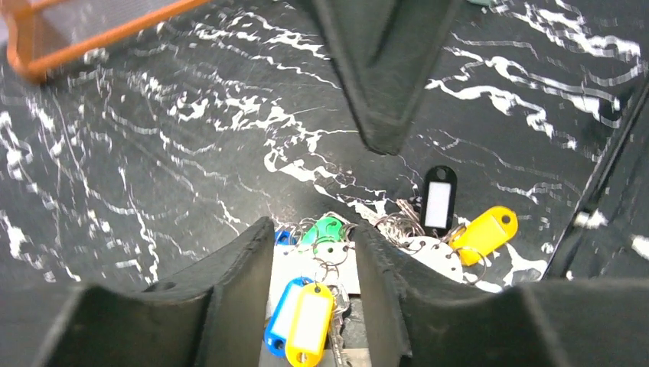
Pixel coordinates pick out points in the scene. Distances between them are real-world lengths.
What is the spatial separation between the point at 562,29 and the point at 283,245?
32.8 cm

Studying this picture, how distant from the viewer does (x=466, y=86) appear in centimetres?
29.1

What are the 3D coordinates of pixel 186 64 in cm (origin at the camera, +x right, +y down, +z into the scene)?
(-15.1, -13.9, 37.5)

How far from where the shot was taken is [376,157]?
0.872 ft

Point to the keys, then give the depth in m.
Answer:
(308, 325), 0.194 m

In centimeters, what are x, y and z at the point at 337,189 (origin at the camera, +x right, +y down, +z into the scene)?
(1.4, 0.2, 25.6)

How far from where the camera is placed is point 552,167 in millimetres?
237

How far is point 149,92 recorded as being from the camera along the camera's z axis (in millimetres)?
358

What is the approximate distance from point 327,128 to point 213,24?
0.786ft

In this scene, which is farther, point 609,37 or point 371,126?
point 609,37

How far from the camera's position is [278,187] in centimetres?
26.5

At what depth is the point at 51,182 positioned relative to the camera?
1.015 ft

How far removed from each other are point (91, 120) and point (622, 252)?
0.469 metres

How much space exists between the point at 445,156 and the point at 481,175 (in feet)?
0.097

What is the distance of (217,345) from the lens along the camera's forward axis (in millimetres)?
72

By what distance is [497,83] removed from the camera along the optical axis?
0.287 metres

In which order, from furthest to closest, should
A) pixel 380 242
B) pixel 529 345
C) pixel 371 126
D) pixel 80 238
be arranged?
pixel 80 238
pixel 371 126
pixel 380 242
pixel 529 345

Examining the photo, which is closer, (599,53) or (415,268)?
(415,268)
